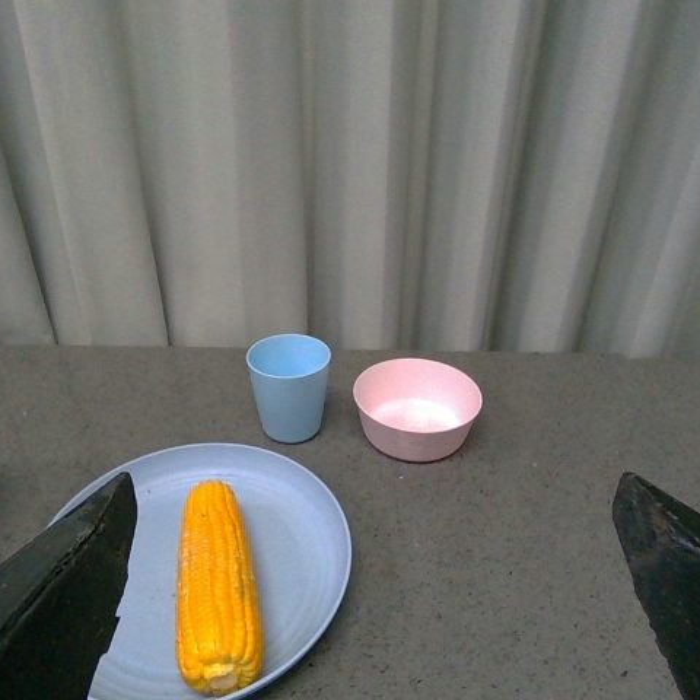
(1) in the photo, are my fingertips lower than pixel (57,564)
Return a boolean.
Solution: False
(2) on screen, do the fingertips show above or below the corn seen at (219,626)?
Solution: Above
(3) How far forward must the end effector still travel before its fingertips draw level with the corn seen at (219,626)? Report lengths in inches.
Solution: 5.3
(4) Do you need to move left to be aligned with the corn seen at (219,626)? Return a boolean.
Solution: True
